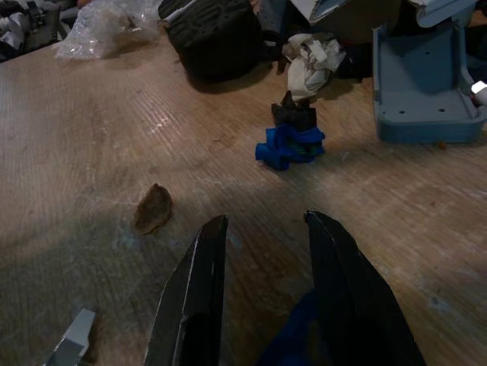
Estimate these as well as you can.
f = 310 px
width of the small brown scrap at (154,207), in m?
About 0.018 meters

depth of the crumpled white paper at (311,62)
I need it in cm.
About 18.9 centimeters

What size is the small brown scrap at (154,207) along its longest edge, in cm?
About 2.5 centimeters

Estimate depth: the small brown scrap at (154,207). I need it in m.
About 0.161 meters

